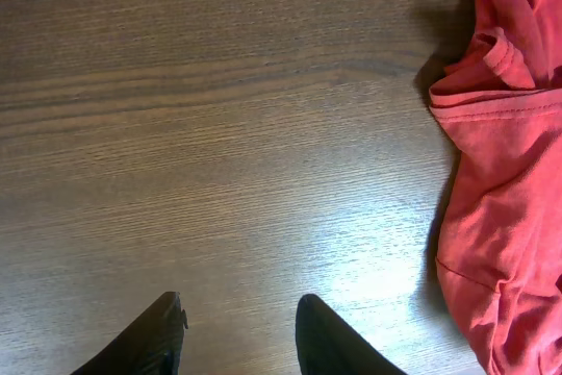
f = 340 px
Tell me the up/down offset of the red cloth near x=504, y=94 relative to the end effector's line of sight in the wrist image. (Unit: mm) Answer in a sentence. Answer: In tool coordinates, the vertical delta from the gripper's pointing axis to the red cloth is 36 mm up.
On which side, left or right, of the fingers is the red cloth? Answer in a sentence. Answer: Relative to my fingers, the red cloth is on my right.
